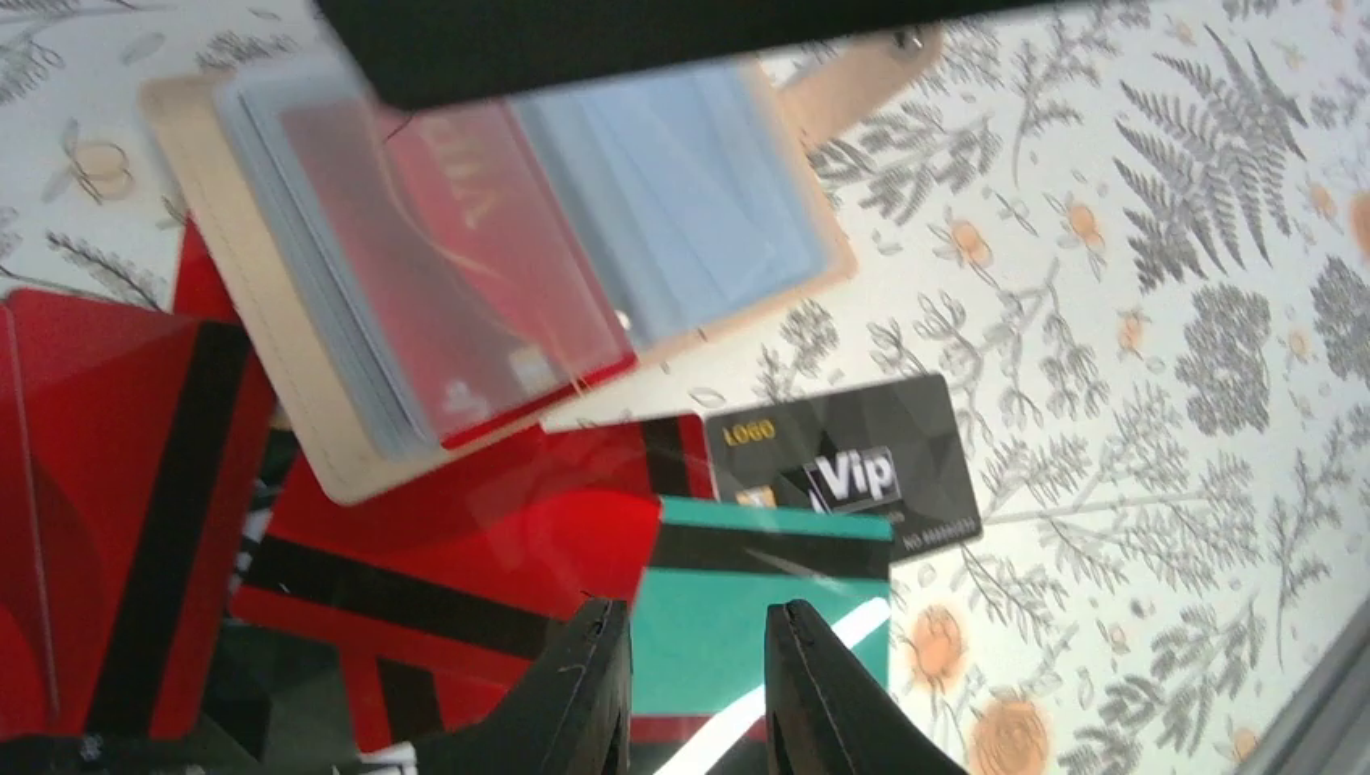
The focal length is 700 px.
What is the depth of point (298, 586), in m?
0.151
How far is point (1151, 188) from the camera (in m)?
0.279
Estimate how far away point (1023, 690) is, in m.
0.215
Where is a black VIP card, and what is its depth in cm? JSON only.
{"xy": [853, 451], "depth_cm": 20.9}
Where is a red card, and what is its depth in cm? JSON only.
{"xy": [144, 380], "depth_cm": 14.9}
